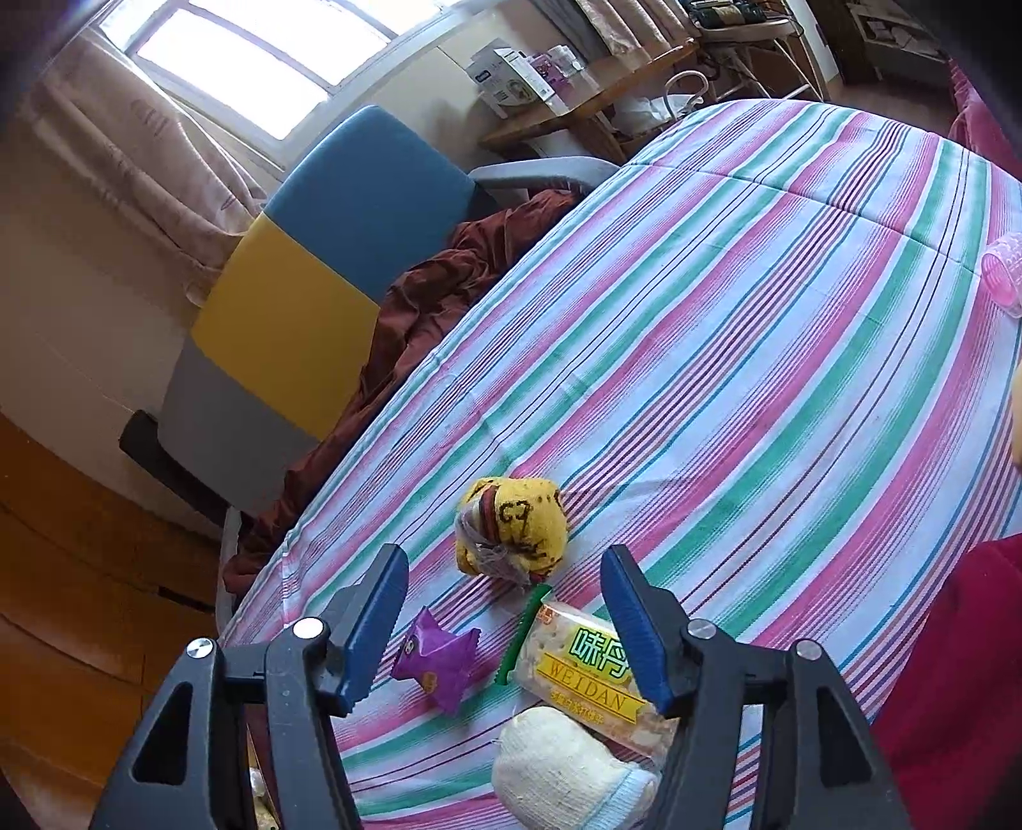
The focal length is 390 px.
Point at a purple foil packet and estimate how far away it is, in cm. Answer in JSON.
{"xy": [438, 658], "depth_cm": 20.0}
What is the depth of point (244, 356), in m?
0.81
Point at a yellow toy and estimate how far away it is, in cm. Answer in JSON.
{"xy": [512, 523], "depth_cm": 19.7}
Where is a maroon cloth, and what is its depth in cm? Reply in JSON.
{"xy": [427, 301], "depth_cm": 56.4}
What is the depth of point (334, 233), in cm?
74.3
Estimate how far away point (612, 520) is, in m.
0.21
